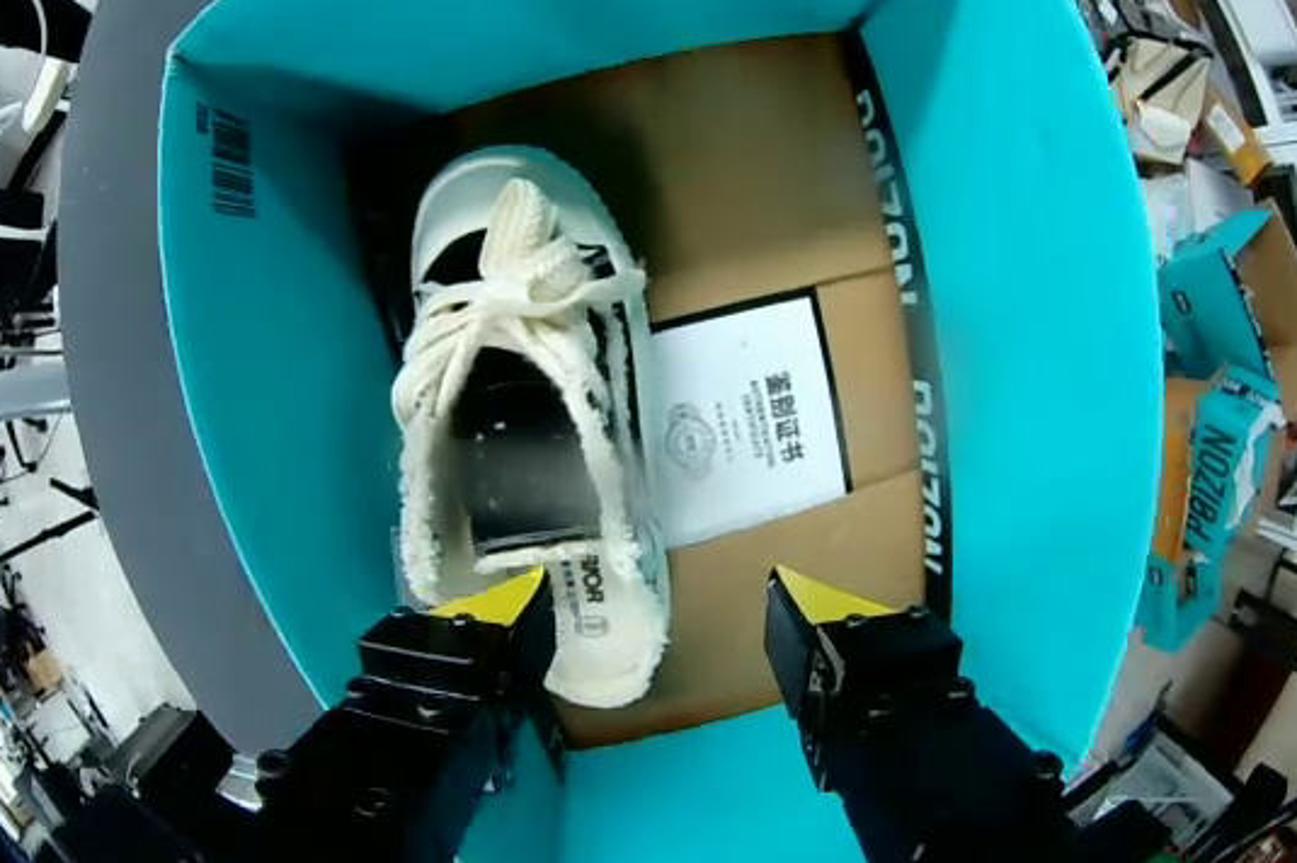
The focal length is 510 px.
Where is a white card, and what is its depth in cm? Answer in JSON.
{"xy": [750, 449], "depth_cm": 26.3}
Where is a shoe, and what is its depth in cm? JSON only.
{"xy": [520, 389], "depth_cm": 18.1}
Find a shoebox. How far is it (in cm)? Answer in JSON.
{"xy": [772, 30], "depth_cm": 21.3}
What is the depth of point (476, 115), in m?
0.223
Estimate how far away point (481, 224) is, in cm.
18.1
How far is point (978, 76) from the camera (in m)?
0.144
